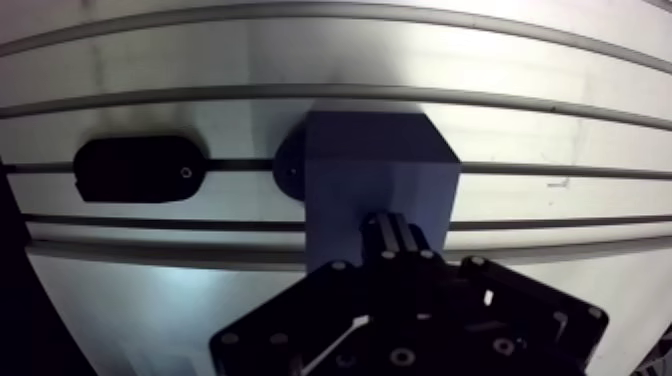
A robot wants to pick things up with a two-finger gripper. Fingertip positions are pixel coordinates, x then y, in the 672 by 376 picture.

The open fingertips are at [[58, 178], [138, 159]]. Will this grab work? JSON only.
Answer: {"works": false, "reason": "finger_hits_object"}

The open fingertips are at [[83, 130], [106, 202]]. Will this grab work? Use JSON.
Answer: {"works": true}

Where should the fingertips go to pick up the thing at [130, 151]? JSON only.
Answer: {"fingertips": [[76, 119], [115, 215]]}

